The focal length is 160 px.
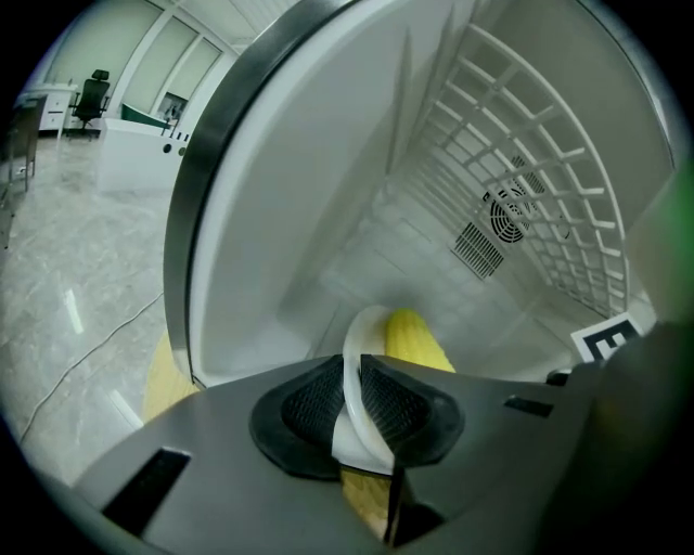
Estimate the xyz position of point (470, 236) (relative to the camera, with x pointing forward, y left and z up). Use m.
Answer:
(0.207, -0.179, 0.058)

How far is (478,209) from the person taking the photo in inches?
7.51

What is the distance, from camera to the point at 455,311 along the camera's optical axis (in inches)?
9.64

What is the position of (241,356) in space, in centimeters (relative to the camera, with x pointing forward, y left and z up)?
(8.9, 6.9, -5.2)

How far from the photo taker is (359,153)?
7.4cm

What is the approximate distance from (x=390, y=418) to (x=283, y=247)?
105mm

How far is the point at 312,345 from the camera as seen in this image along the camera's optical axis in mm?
140

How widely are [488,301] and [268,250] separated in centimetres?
32.3

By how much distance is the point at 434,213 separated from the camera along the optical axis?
0.680 feet

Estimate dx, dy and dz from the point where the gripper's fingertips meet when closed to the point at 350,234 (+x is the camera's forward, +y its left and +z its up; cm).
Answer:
(12.2, 0.5, 11.3)

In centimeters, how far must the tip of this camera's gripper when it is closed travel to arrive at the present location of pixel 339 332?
6.7

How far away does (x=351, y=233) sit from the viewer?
0.230 metres

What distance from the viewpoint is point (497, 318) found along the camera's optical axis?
0.762 feet

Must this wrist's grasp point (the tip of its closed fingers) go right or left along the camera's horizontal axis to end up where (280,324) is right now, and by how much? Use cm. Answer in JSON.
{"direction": "left", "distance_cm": 6.6}

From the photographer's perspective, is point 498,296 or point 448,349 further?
point 448,349

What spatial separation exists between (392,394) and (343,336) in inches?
4.12

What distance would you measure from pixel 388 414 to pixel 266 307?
0.095 m

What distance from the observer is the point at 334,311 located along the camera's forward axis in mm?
193

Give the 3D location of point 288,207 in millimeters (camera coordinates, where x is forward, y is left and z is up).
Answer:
(57, 22, 26)

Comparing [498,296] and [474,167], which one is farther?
[498,296]

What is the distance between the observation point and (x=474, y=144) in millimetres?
117

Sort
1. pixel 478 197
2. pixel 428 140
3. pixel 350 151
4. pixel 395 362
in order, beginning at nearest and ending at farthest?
pixel 350 151 < pixel 395 362 < pixel 428 140 < pixel 478 197

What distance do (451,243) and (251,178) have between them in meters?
0.254

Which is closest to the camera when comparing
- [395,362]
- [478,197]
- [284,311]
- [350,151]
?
[350,151]

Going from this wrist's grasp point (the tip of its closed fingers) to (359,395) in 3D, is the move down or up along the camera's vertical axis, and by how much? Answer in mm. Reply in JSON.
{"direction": "down", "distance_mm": 28}

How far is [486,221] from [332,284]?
0.246 meters

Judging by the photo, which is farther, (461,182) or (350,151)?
(461,182)
